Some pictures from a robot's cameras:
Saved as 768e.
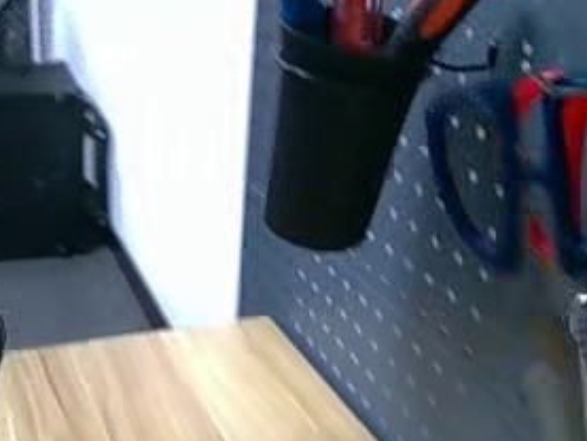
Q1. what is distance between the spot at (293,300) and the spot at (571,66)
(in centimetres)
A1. Roughly 37.2 cm.

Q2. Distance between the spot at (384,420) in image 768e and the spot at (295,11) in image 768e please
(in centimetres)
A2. Roughly 30.5 cm.

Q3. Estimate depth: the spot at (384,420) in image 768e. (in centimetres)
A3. Roughly 58.3 cm.

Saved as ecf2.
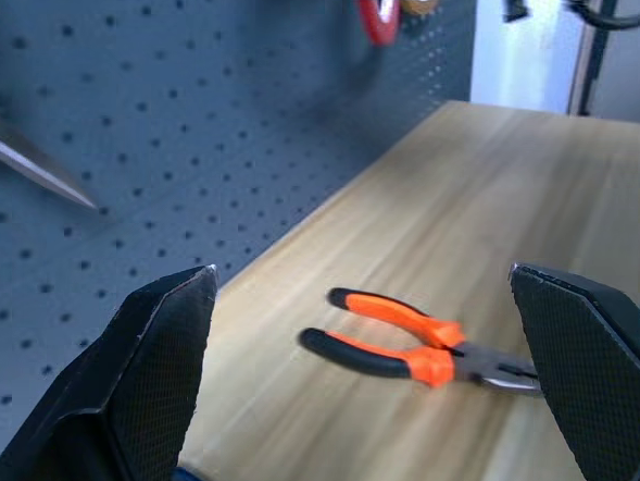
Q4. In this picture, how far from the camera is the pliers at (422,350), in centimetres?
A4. Roughly 26.6 cm.

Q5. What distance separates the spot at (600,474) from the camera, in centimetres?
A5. Roughly 6.8 cm.

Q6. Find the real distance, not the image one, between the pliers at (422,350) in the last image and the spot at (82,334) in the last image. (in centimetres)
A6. Roughly 21.8 cm.

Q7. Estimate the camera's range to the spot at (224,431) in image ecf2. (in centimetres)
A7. Roughly 26.1 cm.

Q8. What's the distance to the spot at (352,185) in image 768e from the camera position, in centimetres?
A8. Roughly 43.6 cm.

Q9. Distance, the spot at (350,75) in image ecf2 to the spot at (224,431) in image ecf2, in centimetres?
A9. Roughly 33.7 cm.

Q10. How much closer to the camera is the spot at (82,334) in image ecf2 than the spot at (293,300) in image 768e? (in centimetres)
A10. 43.7 cm.

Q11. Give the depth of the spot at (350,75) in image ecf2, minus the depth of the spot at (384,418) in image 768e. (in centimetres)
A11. -15.6 cm.

